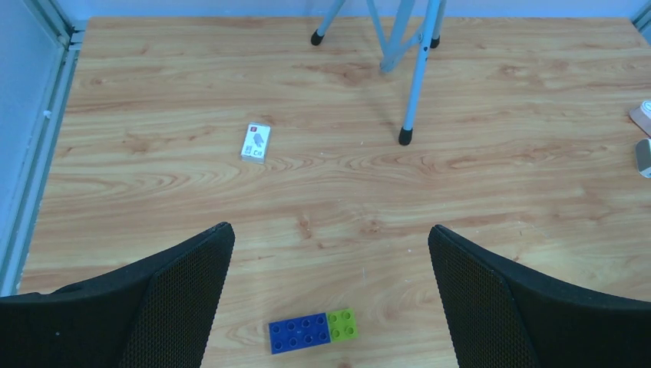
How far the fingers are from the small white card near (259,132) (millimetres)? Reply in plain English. Straight-line range from the fingertips to the small white card near (259,132): 354 mm.
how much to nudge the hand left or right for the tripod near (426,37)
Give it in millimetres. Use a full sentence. The arm's lateral step to align the jaws with the tripod near (426,37) is 111 mm to the right.
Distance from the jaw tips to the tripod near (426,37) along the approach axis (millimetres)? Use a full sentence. The gripper's remaining advance to be level with the tripod near (426,37) is 320 mm.
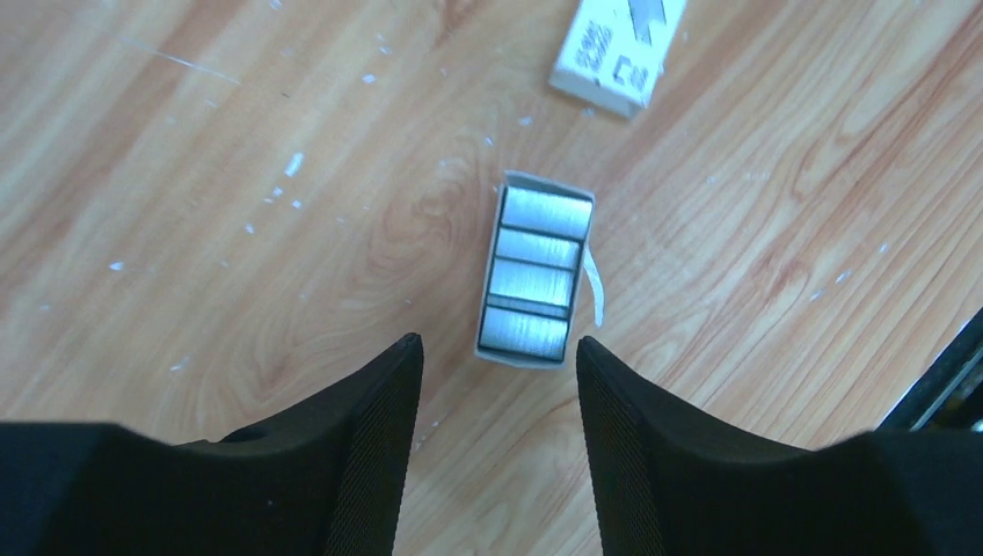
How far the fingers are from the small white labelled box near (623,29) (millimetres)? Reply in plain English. Straight-line range from the fingertips to the small white labelled box near (623,29): 103 mm.
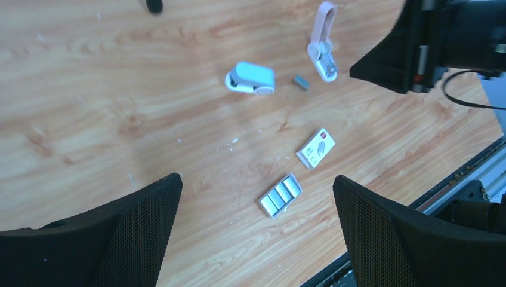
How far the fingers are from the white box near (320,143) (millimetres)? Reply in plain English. Straight-line range from the fingertips to the white box near (320,143): 238 mm.
